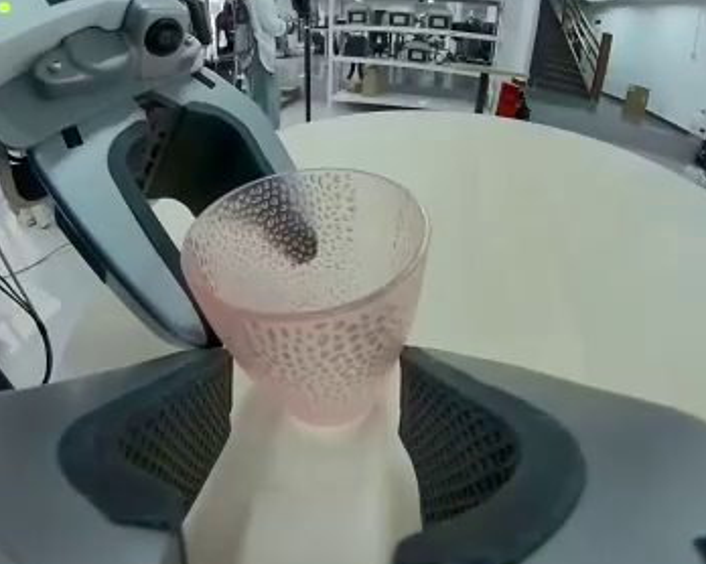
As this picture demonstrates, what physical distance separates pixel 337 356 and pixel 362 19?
402.1cm

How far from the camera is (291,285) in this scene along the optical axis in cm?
12.8

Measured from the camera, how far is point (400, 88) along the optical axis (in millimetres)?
3599

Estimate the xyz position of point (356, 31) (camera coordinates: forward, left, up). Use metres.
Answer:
(2.829, -0.116, 2.917)

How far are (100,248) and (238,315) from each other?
2.11 inches

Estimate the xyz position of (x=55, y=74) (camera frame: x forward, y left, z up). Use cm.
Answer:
(5.9, 10.3, 6.5)

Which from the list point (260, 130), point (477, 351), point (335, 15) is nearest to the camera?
point (260, 130)

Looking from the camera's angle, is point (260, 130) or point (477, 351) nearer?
point (260, 130)

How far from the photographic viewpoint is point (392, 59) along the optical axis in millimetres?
3003

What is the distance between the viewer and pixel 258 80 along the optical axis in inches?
74.20

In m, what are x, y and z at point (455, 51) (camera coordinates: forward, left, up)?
(2.932, -1.334, 2.661)

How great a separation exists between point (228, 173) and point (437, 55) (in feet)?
13.104

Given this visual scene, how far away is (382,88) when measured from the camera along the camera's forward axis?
3.436 meters

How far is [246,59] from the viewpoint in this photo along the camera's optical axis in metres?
1.749

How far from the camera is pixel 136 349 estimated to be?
17.1 cm

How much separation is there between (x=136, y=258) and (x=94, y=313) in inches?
6.29

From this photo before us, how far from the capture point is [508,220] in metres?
0.325

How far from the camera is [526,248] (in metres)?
0.288

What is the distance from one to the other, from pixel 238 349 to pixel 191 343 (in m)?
0.022

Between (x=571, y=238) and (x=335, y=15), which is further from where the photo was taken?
(x=335, y=15)

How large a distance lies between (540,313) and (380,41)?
3947 mm

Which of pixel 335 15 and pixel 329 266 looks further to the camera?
pixel 335 15

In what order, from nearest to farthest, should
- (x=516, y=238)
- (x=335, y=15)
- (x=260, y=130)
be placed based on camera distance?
(x=260, y=130) → (x=516, y=238) → (x=335, y=15)
